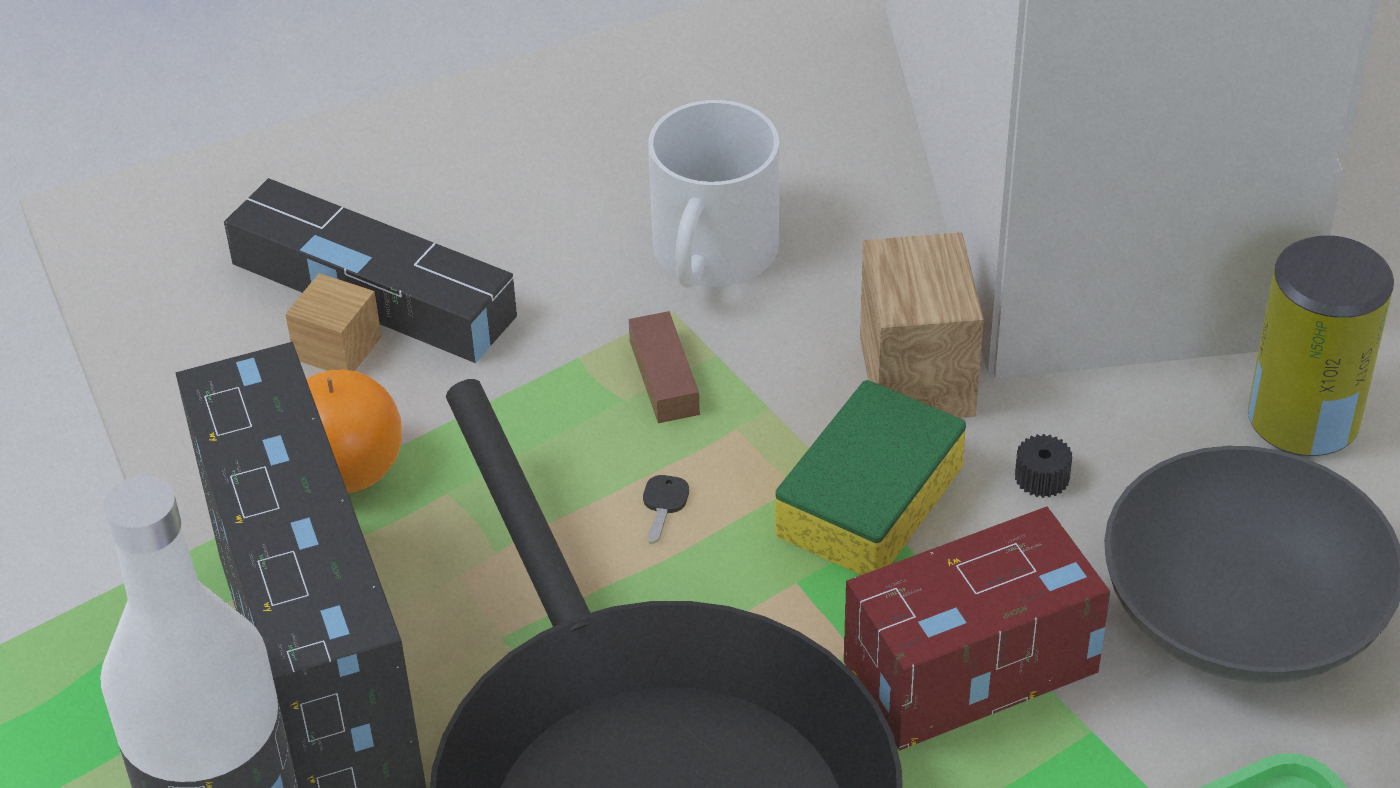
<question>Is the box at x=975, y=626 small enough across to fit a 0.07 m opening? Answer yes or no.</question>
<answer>No.</answer>
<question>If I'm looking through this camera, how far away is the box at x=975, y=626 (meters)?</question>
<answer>1.33 m.</answer>
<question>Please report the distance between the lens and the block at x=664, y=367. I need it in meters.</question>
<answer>1.54 m.</answer>
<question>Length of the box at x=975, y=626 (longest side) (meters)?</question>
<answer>0.14 m.</answer>
